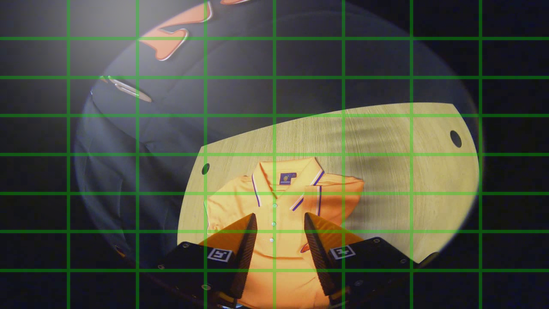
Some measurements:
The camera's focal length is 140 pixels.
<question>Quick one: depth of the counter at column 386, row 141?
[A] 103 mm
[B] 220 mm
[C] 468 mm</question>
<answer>B</answer>
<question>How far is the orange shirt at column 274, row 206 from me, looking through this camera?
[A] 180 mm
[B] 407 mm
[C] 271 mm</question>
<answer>C</answer>
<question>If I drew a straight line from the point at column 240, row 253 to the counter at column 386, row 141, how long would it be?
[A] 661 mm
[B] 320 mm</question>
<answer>B</answer>
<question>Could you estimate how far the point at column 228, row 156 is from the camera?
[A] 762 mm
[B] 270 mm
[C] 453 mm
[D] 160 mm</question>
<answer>C</answer>
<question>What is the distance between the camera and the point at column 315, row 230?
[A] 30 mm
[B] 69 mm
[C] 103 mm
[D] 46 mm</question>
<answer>C</answer>
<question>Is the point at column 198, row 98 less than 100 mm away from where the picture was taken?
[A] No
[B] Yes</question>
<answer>A</answer>
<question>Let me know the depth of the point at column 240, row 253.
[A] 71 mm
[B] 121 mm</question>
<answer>A</answer>
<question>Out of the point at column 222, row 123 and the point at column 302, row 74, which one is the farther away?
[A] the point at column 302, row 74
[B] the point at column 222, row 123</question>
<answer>B</answer>
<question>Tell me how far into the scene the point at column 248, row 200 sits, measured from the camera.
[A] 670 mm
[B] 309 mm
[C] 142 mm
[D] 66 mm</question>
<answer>B</answer>
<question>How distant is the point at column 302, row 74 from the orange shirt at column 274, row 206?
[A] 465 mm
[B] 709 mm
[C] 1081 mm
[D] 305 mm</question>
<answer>D</answer>
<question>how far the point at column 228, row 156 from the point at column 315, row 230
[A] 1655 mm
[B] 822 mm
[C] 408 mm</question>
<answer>C</answer>
